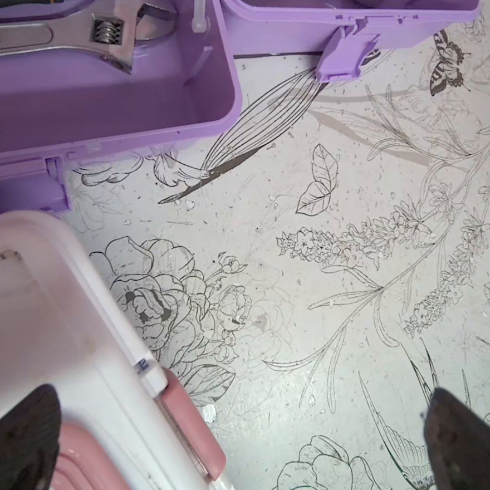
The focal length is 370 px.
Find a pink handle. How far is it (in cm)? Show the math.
Location: (179, 403)
Edge pixels: (167, 386), (221, 472)
Size in pixels = sqrt((221 - 167)^2 + (472 - 386)^2) = 102 px
Physical size ≈ 5.0 cm
Distance from the camera = focal length * physical size / size in pixels = 370 * 5.0 / 102 = 18.1 cm
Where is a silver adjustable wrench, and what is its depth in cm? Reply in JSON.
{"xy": [134, 14], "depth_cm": 27.8}
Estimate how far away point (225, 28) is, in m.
0.239
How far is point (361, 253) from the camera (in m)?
0.345
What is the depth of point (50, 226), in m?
0.139
